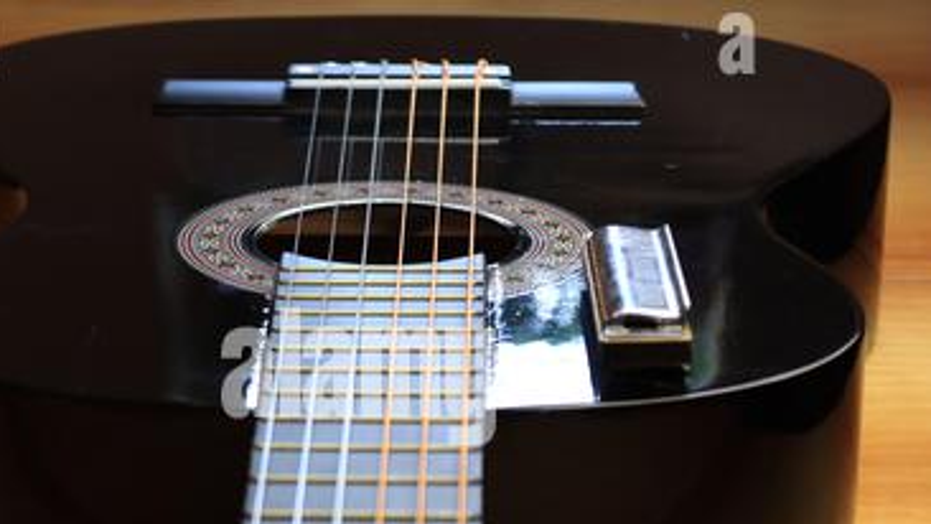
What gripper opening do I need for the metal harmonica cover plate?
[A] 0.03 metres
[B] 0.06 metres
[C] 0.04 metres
[A]

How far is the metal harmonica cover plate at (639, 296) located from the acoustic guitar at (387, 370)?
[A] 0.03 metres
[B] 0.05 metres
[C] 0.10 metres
[C]

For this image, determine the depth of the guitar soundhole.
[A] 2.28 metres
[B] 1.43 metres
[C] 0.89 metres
[B]

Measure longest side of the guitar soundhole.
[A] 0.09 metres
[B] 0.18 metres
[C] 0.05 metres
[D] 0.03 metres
[A]

